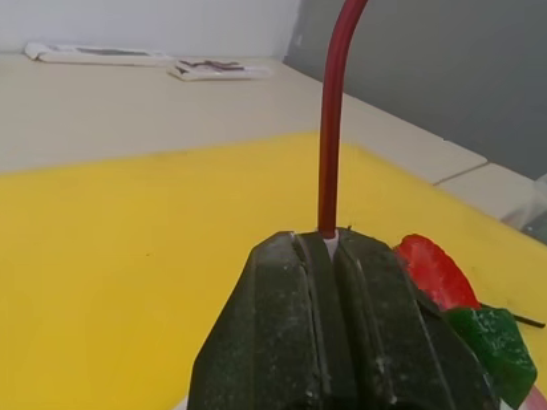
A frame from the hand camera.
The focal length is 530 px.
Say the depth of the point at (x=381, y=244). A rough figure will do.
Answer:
8 centimeters
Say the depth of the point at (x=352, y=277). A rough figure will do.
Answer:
7 centimeters
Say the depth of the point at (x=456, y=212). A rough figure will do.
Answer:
43 centimeters
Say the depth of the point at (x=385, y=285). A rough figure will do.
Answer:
7 centimeters
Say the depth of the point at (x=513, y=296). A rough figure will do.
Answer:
33 centimeters
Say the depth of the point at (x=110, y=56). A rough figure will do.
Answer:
62 centimeters
